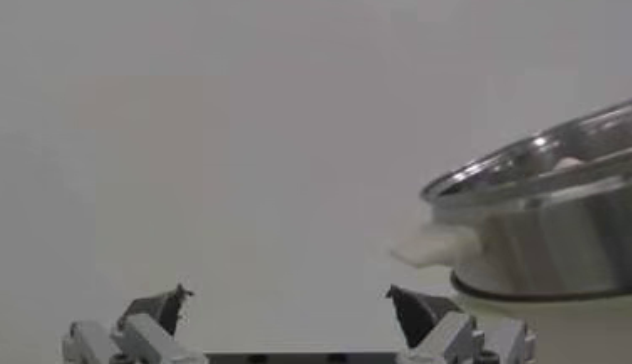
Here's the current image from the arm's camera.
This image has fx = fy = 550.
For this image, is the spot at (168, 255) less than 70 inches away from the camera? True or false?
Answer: True
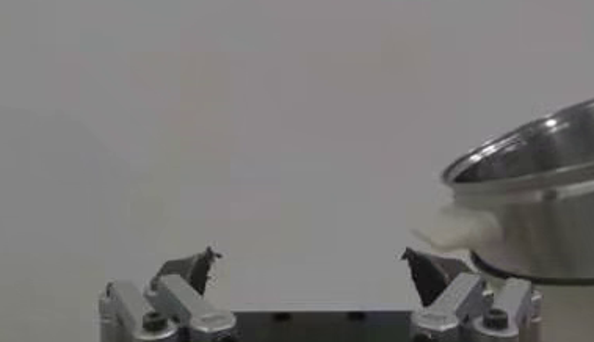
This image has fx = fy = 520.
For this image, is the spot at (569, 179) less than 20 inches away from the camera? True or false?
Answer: True
